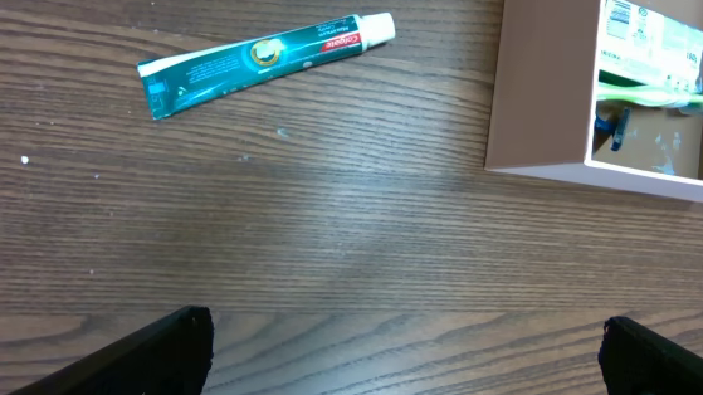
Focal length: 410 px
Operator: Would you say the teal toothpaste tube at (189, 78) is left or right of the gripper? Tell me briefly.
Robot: Left!
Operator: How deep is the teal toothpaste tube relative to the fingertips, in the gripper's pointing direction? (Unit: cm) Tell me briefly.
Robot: 15.8 centimetres forward.
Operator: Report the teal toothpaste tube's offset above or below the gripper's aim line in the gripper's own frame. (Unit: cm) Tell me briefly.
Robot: Roughly 2.7 centimetres up.
